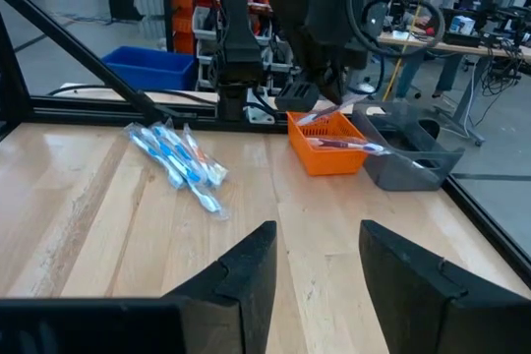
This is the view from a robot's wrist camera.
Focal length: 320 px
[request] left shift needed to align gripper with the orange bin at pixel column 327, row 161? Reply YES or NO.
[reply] NO.
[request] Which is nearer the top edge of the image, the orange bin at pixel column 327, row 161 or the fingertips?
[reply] The orange bin at pixel column 327, row 161.
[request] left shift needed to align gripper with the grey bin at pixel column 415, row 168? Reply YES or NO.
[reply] NO.
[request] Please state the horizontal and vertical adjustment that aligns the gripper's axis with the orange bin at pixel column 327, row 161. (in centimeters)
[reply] Right: 5.5 centimeters, then down: 9.9 centimeters.
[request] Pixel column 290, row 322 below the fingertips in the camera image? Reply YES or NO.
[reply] YES.
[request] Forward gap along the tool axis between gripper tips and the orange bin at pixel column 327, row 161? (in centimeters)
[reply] About 39.2 centimeters.
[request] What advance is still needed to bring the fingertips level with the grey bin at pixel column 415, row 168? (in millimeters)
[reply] About 384 millimeters.
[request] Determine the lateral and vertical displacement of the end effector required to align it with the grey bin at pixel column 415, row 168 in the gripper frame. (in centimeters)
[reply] Right: 19.4 centimeters, then down: 10.8 centimeters.
